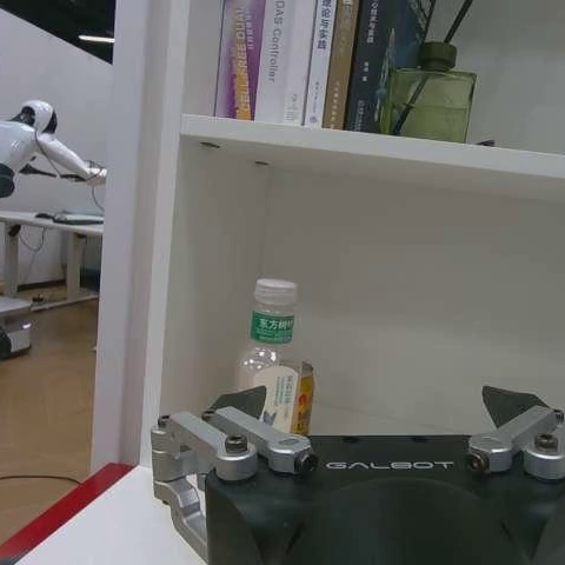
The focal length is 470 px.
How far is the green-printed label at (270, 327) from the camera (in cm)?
44.7
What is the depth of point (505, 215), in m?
0.60
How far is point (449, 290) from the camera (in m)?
0.62
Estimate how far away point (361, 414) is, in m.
0.66
